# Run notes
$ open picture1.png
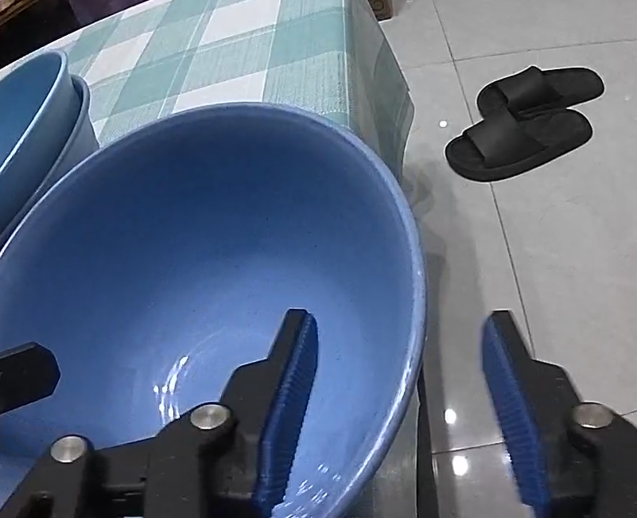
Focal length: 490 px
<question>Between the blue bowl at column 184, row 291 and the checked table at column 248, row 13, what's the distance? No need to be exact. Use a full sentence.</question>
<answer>The distance from the blue bowl at column 184, row 291 to the checked table at column 248, row 13 is 13 inches.</answer>
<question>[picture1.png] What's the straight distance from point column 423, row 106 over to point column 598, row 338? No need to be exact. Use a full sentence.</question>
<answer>Going straight from point column 423, row 106 to point column 598, row 338 covers 23 inches.</answer>
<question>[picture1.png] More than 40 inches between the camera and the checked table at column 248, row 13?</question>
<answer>No.</answer>
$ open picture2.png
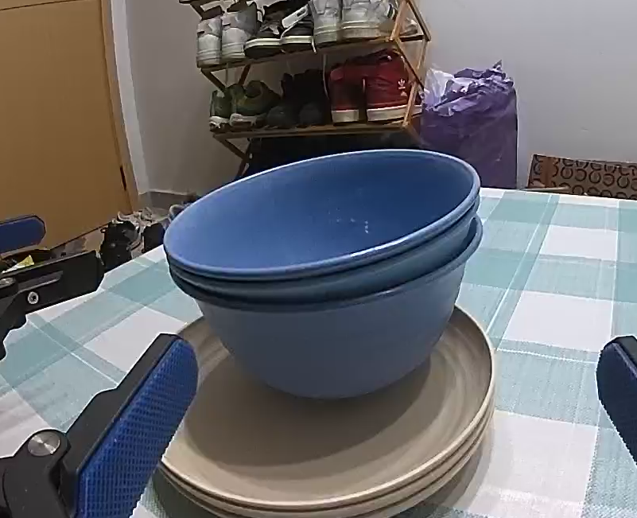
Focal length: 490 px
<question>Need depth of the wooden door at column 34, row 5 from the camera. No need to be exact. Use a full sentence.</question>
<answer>From the look of it, the wooden door at column 34, row 5 is 64 inches from the camera.</answer>
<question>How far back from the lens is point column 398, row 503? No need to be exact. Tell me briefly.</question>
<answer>Point column 398, row 503 sits 7 inches from the camera.</answer>
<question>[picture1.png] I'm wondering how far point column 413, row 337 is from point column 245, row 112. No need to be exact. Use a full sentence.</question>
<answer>The straight-line distance between point column 245, row 112 and point column 413, row 337 is 4 inches.</answer>
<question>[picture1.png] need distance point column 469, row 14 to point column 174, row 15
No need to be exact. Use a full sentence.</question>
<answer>The distance of point column 469, row 14 from point column 174, row 15 is about 36 inches.</answer>
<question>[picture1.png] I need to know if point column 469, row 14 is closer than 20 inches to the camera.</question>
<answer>No.</answer>
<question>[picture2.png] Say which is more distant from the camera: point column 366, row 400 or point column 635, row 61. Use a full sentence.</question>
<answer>Between point column 366, row 400 and point column 635, row 61, the object deeper in the scene is point column 635, row 61.</answer>
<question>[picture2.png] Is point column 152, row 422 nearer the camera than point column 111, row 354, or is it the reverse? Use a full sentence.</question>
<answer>When point column 152, row 422 and point column 111, row 354 are compared by distance to the camera, the closer is point column 152, row 422.</answer>
